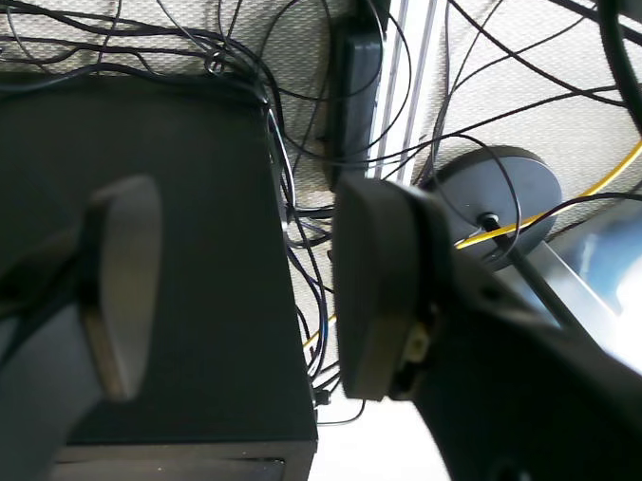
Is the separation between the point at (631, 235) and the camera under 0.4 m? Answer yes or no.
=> no
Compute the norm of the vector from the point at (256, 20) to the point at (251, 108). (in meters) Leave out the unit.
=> 0.114
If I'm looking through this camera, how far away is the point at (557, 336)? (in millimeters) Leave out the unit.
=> 75
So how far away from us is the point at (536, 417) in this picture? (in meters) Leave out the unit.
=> 0.073
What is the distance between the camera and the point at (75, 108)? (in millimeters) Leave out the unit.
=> 498
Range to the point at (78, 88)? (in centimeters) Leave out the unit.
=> 53.5
